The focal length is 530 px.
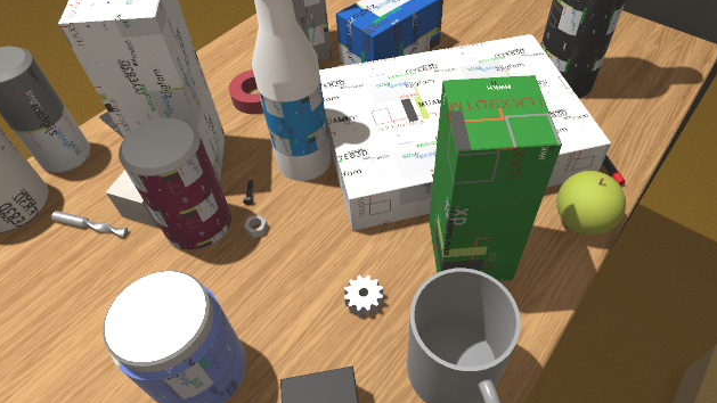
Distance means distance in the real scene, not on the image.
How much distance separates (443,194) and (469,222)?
3.1 centimetres

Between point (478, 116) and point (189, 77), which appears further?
point (189, 77)

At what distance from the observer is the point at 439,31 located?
0.697m

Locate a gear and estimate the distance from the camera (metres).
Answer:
[365, 290], 0.488 metres

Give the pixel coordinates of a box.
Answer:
[390,23]

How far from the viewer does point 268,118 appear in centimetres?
52.2

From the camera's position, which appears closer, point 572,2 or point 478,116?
point 478,116

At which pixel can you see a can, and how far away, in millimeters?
(177, 181), 453 millimeters

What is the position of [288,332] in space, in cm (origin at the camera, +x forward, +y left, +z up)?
(47.8, 6.1, -11.6)

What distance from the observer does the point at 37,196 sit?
22.09 inches

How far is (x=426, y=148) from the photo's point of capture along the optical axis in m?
0.529

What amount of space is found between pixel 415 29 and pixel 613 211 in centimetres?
33.3

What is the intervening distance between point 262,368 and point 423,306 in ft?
0.492

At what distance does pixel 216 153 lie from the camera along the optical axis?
578mm

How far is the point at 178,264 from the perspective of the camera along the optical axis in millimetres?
526

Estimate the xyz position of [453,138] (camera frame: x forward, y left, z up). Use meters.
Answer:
(0.363, -0.066, 0.044)

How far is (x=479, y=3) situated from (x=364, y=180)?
1.369 feet

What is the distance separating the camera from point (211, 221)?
0.512 meters

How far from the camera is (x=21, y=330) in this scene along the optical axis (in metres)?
0.495

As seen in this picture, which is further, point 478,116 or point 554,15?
point 554,15
